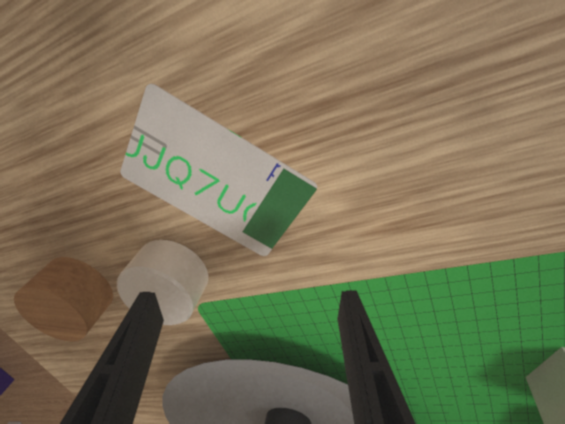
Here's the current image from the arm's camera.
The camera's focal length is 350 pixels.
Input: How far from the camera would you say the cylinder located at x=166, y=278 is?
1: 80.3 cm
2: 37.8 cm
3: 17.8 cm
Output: 3
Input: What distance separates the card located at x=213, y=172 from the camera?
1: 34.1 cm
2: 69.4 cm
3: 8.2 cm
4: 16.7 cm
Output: 4
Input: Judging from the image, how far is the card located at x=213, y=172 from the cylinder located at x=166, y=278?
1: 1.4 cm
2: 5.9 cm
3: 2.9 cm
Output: 2
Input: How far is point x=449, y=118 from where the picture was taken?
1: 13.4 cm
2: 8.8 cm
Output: 1
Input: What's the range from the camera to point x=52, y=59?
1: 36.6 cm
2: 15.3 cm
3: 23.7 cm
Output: 2
